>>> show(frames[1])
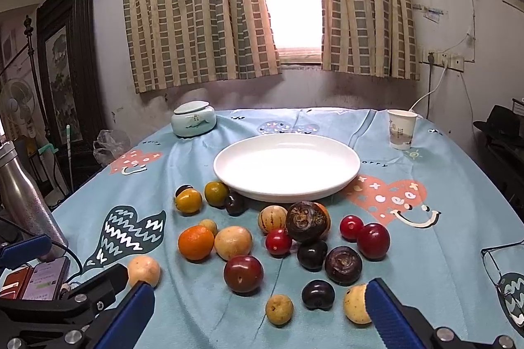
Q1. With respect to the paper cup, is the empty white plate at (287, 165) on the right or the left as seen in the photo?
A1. left

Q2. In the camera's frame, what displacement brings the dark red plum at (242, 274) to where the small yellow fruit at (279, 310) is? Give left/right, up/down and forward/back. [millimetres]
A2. right 34, then down 25, then back 31

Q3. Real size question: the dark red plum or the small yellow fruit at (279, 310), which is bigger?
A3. dark red plum

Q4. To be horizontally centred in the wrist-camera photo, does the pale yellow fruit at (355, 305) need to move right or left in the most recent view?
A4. left

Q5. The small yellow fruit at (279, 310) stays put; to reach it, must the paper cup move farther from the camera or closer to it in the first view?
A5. closer

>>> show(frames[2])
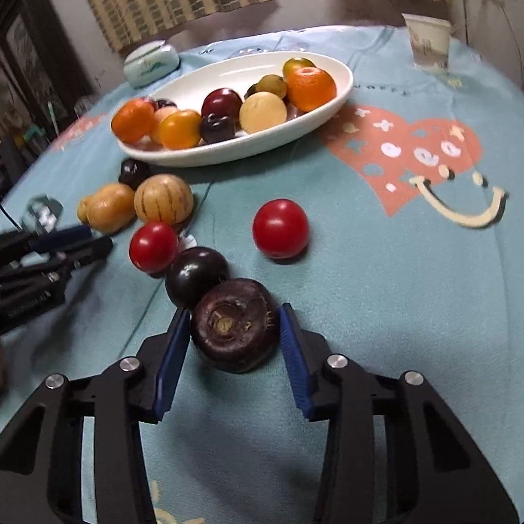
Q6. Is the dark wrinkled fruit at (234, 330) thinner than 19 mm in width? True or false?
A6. False.

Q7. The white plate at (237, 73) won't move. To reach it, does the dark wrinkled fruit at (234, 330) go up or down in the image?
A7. up

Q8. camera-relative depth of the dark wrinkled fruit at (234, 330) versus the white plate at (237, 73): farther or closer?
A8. closer

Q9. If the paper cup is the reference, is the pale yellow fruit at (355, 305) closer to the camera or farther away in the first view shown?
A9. closer

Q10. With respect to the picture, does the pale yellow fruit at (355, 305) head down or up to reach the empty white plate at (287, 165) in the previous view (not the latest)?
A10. up

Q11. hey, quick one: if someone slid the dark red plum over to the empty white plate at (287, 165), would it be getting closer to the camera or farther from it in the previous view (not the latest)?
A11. farther

